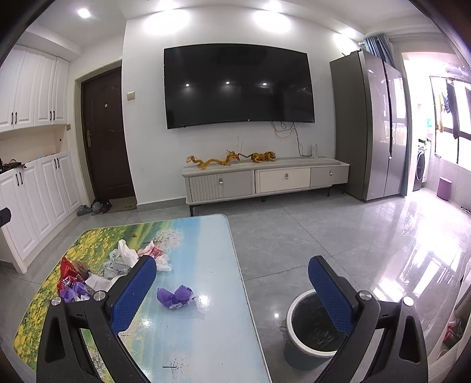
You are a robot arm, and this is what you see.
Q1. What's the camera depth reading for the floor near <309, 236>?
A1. Roughly 122 cm.

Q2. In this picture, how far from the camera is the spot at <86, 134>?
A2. I'd say 185 cm.

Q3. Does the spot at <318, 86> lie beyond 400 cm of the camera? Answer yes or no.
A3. no

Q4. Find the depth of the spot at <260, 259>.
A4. Estimated at 105 cm.

